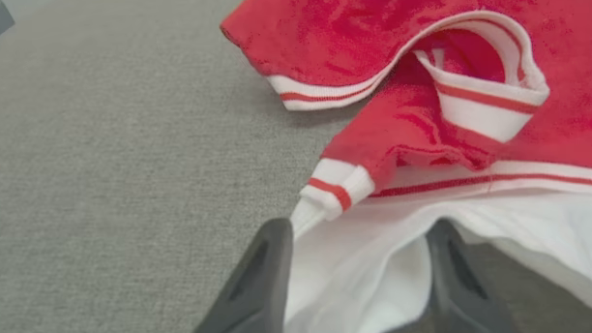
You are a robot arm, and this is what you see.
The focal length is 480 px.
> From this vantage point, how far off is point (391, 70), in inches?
8.3 in
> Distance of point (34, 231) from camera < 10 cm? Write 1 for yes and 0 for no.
0
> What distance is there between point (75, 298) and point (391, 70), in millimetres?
156 mm
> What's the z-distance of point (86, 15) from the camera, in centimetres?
40.0 cm
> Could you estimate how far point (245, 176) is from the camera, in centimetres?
20.7 cm
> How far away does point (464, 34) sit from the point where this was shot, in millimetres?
183 mm
